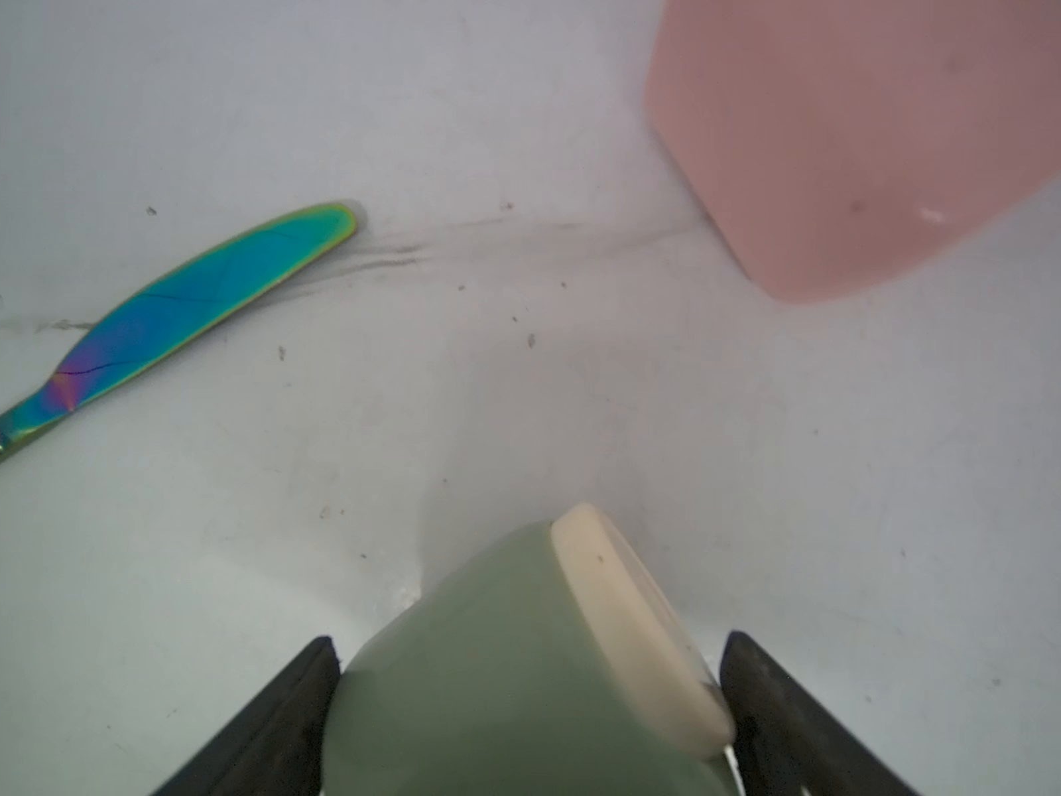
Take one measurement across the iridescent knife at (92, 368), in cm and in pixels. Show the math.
Physical size: about 1.6 cm
Edge pixels: (76, 344), (107, 391)
Apparent size = sqrt((107 - 76)^2 + (391 - 344)^2) = 56 px
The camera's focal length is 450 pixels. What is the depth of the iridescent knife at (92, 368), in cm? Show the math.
Depth = focal length * physical size / apparent size = 450 * 1.6 / 56 = 12.9 cm
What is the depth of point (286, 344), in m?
0.12
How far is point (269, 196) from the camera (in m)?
0.12
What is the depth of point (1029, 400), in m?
0.11
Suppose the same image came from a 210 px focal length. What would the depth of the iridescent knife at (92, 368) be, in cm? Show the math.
Depth = focal length * physical size / apparent size = 210 * 1.6 / 56 = 6.0 cm
